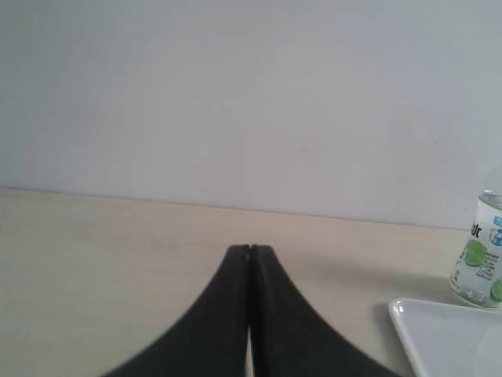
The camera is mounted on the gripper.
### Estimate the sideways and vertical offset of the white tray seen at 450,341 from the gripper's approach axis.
right: 9.0 in / down: 10.6 in

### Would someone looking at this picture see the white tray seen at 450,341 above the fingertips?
nope

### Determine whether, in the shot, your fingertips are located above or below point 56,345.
above

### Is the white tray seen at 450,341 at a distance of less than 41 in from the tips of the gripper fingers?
yep

